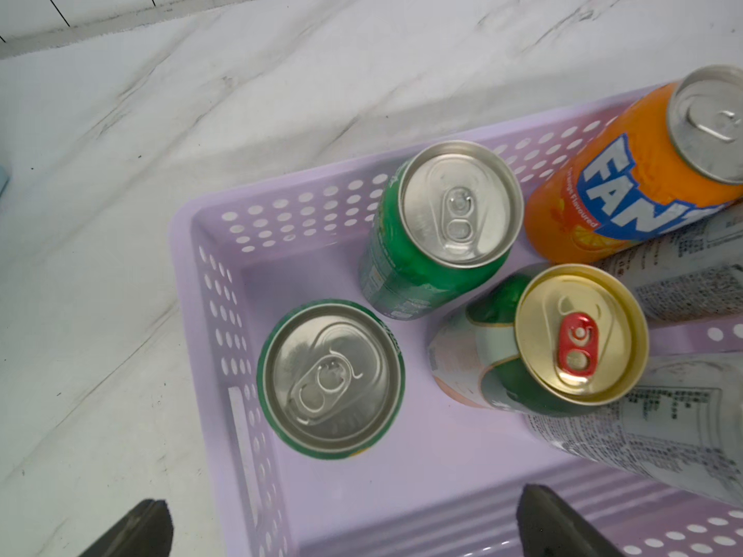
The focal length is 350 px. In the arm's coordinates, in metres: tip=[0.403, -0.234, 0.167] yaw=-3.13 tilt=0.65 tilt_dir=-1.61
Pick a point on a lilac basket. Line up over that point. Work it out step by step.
Lilac basket: at (381, 535)
Where the gripper would land: (315, 432)
Offset right in the picture: about 0.043 m
Offset up in the picture: about -0.062 m
Picture right, in the arm's axes = (cos(yaw), sin(yaw)) = (cos(-3.13), sin(-3.13)) = (-1.000, -0.012)
Picture up, in the arm's axes = (-sin(yaw), cos(yaw)) = (0.012, -1.000)
Move = offset right * picture right + offset up * picture up = 0.043 * (-1.000, -0.012) + (-0.062) * (0.012, -1.000) = (-0.044, 0.061) m
New position = tip + move = (0.403, -0.234) + (-0.044, 0.061) = (0.359, -0.173) m
Length of the move = sqrt((-0.044)^2 + 0.061^2) = 0.075 m
Lined up before the move (within 0.02 m)? 0.075 >= 0.02, so no
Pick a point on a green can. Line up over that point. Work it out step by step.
Green can: at (443, 234)
Where the gripper would land: (315, 432)
Offset right in the picture: about 0.052 m
Offset up in the picture: about 0.088 m
Picture right, in the arm's axes = (cos(yaw), sin(yaw)) = (cos(-3.13), sin(-3.13)) = (-1.000, -0.012)
Picture up, in the arm's axes = (-sin(yaw), cos(yaw)) = (0.012, -1.000)
Move = offset right * picture right + offset up * picture up = 0.052 * (-1.000, -0.012) + 0.088 * (0.012, -1.000) = (-0.051, -0.089) m
New position = tip + move = (0.403, -0.234) + (-0.051, -0.089) = (0.352, -0.323) m
Length of the move = sqrt((-0.051)^2 + (-0.089)^2) = 0.103 m
Lined up before the move (within 0.02 m)? 0.103 >= 0.02, so no
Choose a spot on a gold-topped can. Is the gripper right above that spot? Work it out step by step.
Gold-topped can: at (543, 349)
Where the gripper would land: (315, 432)
Offset right in the picture: about 0.090 m
Offset up in the picture: about 0.044 m
Picture right, in the arm's axes = (cos(yaw), sin(yaw)) = (cos(-3.13), sin(-3.13)) = (-1.000, -0.012)
Picture up, in the arm's axes = (-sin(yaw), cos(yaw)) = (0.012, -1.000)
Move = offset right * picture right + offset up * picture up = 0.090 * (-1.000, -0.012) + 0.044 * (0.012, -1.000) = (-0.089, -0.045) m
New position = tip + move = (0.403, -0.234) + (-0.089, -0.045) = (0.314, -0.279) m
Length of the move = sqrt((-0.089)^2 + (-0.045)^2) = 0.100 m
Lined up (within 0.02 m)? 0.100 >= 0.02, so no
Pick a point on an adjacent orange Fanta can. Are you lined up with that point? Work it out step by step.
Adjacent orange Fanta can: at (686, 150)
Where the gripper would land: (315, 432)
Offset right in the picture: about 0.158 m
Offset up in the picture: about 0.123 m
Picture right, in the arm's axes = (cos(yaw), sin(yaw)) = (cos(-3.13), sin(-3.13)) = (-1.000, -0.012)
Picture up, in the arm's axes = (-sin(yaw), cos(yaw)) = (0.012, -1.000)
Move = offset right * picture right + offset up * picture up = 0.158 * (-1.000, -0.012) + 0.123 * (0.012, -1.000) = (-0.157, -0.125) m
New position = tip + move = (0.403, -0.234) + (-0.157, -0.125) = (0.246, -0.359) m
Length of the move = sqrt((-0.157)^2 + (-0.125)^2) = 0.201 m
Lined up (within 0.02 m)? 0.201 >= 0.02, so no
